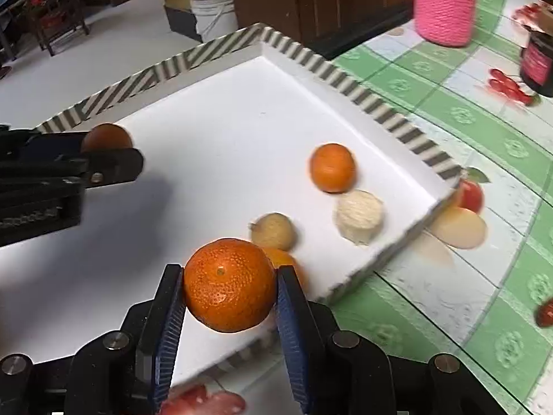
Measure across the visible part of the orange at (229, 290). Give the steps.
True span ≈ 3.2 cm
Edge pixels: (226, 238), (233, 332)
Apparent span = √((233 - 226)² + (332 - 238)²) = 94 px
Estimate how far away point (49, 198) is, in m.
0.11
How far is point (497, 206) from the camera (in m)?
0.19
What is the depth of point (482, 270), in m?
0.17
